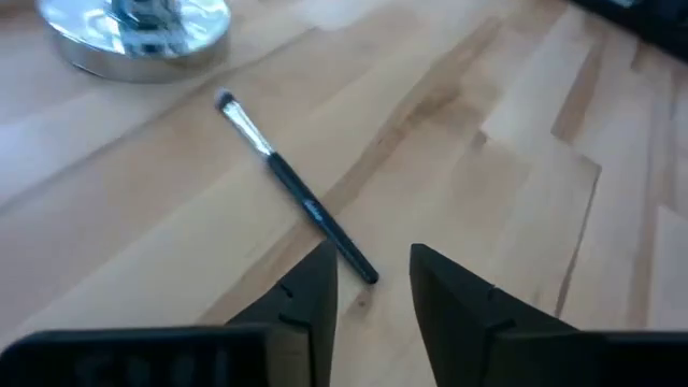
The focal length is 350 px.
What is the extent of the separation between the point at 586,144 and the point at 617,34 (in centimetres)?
23.4

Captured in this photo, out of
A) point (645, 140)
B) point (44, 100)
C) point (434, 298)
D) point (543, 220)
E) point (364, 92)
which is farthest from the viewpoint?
point (645, 140)

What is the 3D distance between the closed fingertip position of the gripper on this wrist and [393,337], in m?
0.057

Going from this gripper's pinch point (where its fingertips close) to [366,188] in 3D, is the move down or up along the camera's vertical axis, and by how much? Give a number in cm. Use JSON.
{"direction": "up", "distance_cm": 2.3}

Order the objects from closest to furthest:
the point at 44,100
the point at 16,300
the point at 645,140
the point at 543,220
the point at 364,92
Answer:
the point at 16,300 < the point at 44,100 < the point at 543,220 < the point at 364,92 < the point at 645,140

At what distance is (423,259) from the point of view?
92 millimetres

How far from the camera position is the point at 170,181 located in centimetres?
16.4

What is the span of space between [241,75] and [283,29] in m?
0.062

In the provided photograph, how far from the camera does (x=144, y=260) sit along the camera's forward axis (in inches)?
5.56

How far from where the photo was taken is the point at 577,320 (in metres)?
0.173

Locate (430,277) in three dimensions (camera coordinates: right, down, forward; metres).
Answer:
(0.021, 0.020, 0.086)

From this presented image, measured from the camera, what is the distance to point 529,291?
0.176 m

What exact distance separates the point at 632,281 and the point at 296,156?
8.00 inches

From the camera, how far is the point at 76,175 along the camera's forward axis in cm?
15.4

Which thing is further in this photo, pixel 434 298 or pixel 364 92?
pixel 364 92

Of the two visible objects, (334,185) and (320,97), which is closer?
(334,185)

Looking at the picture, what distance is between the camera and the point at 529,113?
26.6 cm

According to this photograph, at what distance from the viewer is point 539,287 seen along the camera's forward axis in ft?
0.587

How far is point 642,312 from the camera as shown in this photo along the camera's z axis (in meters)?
0.186

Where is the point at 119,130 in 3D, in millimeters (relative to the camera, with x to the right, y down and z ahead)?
(-114, -33, 173)

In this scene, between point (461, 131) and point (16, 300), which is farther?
point (461, 131)

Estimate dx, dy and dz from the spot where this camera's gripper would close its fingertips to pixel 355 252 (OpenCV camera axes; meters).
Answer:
(-0.006, 0.006, 0.051)

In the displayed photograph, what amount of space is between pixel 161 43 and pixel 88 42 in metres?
0.034

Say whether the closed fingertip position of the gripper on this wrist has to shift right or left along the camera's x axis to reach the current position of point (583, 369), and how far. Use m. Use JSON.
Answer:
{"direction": "right", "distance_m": 0.018}

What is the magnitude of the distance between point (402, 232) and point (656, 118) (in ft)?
0.966

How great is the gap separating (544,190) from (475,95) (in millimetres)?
89

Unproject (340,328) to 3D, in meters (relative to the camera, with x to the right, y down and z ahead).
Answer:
(-0.003, 0.055, 0.145)
